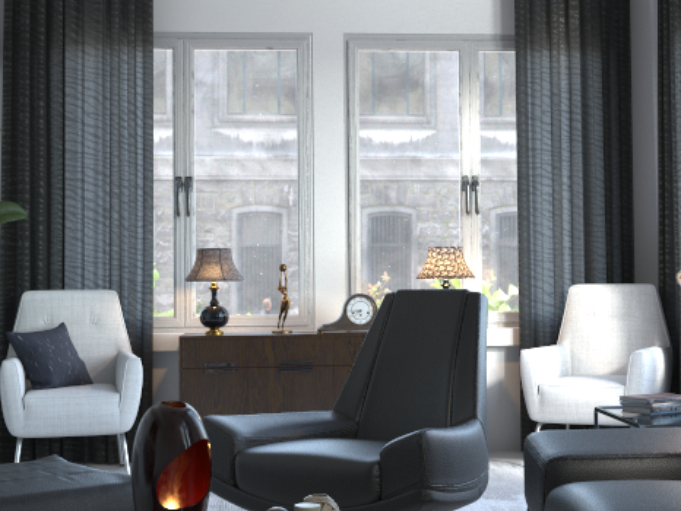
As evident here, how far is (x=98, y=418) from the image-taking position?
5.57 meters

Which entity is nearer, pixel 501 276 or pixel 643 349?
pixel 643 349

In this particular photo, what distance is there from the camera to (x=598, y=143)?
6368mm

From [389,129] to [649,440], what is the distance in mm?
3328

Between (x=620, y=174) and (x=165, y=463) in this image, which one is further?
(x=620, y=174)

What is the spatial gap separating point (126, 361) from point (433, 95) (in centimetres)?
206

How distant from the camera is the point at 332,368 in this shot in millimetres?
5919

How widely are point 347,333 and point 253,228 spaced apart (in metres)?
0.84

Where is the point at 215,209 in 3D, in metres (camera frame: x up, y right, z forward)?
(0.23, -0.61, 6.42)

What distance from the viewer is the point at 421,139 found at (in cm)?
648

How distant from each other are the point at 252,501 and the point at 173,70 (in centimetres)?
315

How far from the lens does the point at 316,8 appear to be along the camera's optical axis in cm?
644

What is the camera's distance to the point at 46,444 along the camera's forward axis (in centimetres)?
623

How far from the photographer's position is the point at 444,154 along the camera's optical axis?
6479 millimetres

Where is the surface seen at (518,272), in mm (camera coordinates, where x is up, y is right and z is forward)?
(-84, 895, 6485)

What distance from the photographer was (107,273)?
623 centimetres

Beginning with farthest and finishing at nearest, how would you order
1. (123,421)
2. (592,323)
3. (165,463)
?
1. (592,323)
2. (123,421)
3. (165,463)

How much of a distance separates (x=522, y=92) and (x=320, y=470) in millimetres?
3205

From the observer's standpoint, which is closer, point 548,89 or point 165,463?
point 165,463

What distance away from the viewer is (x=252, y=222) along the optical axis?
253 inches

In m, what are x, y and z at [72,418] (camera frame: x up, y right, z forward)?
(-0.69, -1.13, 5.55)

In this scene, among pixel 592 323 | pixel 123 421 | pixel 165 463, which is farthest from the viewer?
pixel 592 323

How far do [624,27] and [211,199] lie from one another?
2.24m
